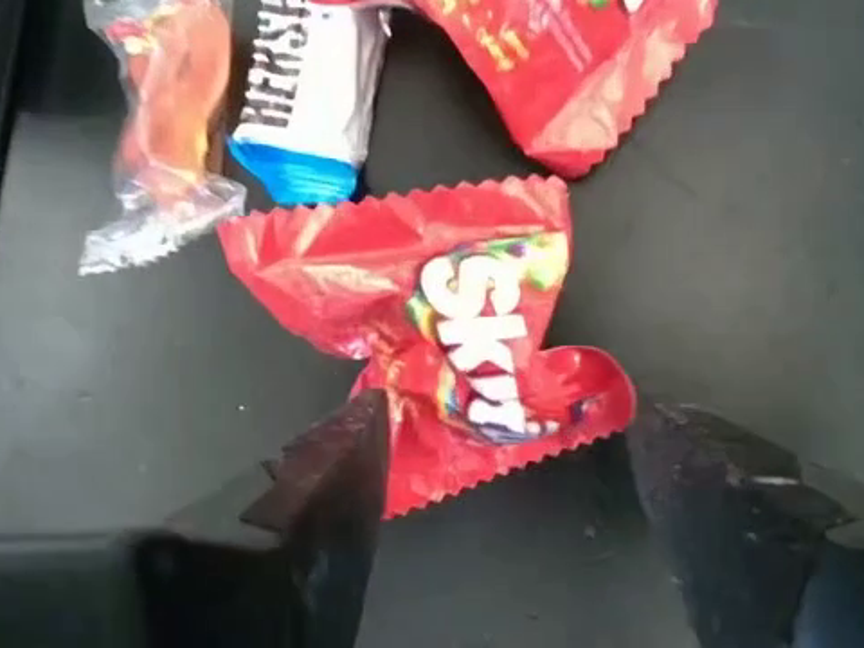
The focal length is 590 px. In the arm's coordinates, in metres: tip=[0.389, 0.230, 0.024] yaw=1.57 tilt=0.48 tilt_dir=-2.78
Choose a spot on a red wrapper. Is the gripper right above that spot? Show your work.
Red wrapper: pixel (413, 279)
Spot straight below the gripper: (505, 419)
Error right in the image ≈ -0.013 m
Error up in the image ≈ 0.024 m
Image right, in the arm's axes = (cos(yaw), sin(yaw)) = (cos(1.57), sin(1.57)) = (0.001, 1.000)
Image up, in the arm's axes = (-sin(yaw), cos(yaw)) = (-1.000, 0.001)
Move = error right * image right + error up * image up = -0.013 * (0.001, 1.000) + 0.024 * (-1.000, 0.001) = (-0.024, -0.013) m
New position = tip + move = (0.389, 0.230) + (-0.024, -0.013) = (0.365, 0.217) m
Distance to move = sqrt((-0.024)^2 + (-0.013)^2) = 0.027 m
Lined up (within 0.02 m)? 0.027 >= 0.02, so no
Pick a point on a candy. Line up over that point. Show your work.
Candy: pixel (166, 35)
Spot straight below the gripper: (505, 419)
Error right in the image ≈ -0.072 m
Error up in the image ≈ 0.081 m
Image right, in the arm's axes = (cos(yaw), sin(yaw)) = (cos(1.57), sin(1.57)) = (0.001, 1.000)
Image up, in the arm's axes = (-sin(yaw), cos(yaw)) = (-1.000, 0.001)
Move = error right * image right + error up * image up = -0.072 * (0.001, 1.000) + 0.081 * (-1.000, 0.001) = (-0.081, -0.072) m
New position = tip + move = (0.389, 0.230) + (-0.081, -0.072) = (0.308, 0.158) m
Distance to move = sqrt((-0.081)^2 + (-0.072)^2) = 0.108 m
Lined up before the move (within 0.02 m)? 0.108 >= 0.02, so no
